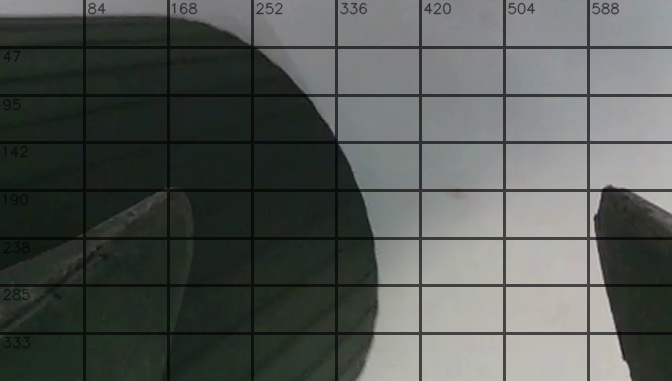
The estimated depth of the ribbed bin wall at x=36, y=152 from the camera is 169 mm.
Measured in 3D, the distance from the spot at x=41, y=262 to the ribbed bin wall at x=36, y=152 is 70 mm.
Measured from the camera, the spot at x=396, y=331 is 251 mm away.
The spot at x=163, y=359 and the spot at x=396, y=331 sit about 126 mm from each other.
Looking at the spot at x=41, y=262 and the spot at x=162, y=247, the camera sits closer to the spot at x=41, y=262.
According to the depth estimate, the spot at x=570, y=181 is 197 mm from the camera.
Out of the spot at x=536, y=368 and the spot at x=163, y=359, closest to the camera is the spot at x=163, y=359.
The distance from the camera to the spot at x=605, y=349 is 207 mm.
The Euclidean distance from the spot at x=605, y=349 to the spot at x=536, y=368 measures 24 mm.
